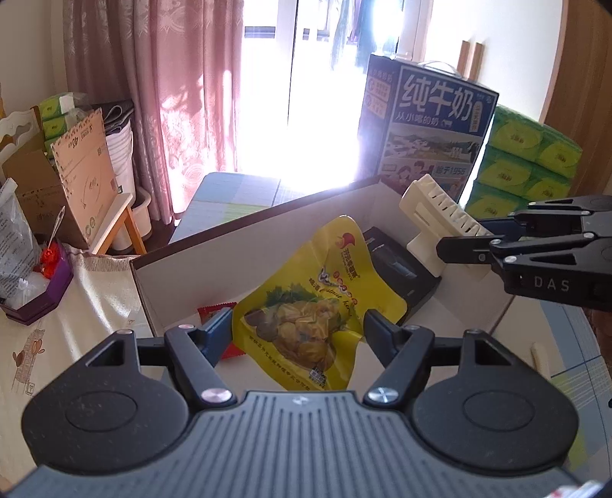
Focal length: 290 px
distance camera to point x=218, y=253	28.9 cm.
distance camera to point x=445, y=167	44.7 cm.
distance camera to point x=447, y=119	38.0 cm.
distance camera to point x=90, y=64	98.1 cm.
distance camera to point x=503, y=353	6.9 cm.
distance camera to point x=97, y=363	6.7 cm.
